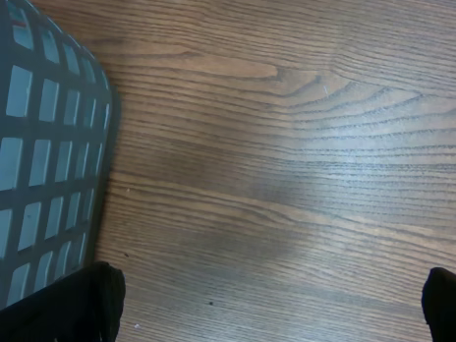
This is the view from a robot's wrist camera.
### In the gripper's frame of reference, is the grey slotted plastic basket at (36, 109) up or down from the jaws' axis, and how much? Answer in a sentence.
In the gripper's frame, the vertical correction needed to align with the grey slotted plastic basket at (36, 109) is 0.027 metres up.

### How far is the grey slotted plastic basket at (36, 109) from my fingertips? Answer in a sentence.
The grey slotted plastic basket is located 0.154 metres from the end effector's fingertips.

